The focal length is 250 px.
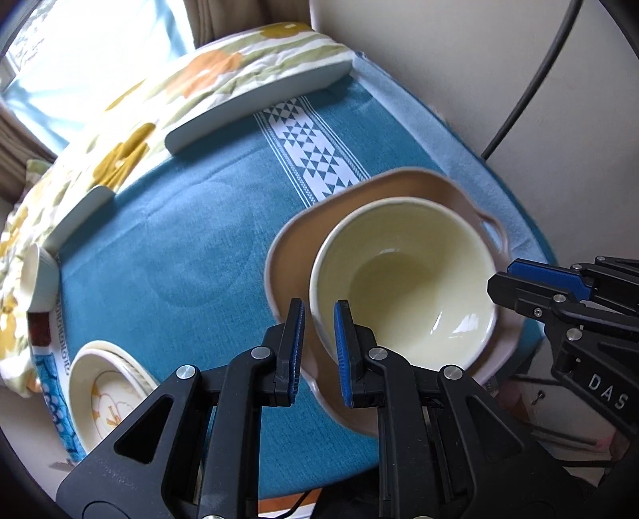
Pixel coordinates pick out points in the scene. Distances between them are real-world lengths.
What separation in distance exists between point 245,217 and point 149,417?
19.2cm

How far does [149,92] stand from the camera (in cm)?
62.0

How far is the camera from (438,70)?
0.504 meters

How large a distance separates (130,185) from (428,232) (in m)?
0.337

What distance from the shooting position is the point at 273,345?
0.086 meters

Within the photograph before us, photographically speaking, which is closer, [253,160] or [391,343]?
[391,343]

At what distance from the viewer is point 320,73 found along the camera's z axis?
0.840 ft

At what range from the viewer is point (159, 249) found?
215 mm

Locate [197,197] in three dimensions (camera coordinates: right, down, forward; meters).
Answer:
(-0.128, -0.049, 0.233)

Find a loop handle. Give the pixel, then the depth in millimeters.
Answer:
(504, 241), 130 millimeters

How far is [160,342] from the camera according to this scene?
0.594 ft

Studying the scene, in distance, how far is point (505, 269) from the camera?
123 millimetres

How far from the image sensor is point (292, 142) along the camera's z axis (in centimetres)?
24.8

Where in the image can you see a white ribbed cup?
(40, 279)

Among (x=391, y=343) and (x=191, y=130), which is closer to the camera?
(x=391, y=343)

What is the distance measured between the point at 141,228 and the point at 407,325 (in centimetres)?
27.9

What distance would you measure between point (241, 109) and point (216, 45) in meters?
0.811

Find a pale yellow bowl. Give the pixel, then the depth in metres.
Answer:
(407, 275), 0.155 metres

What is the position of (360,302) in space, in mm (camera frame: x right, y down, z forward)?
(26, 37, 154)

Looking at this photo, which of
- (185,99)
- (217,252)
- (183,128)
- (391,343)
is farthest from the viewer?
(185,99)
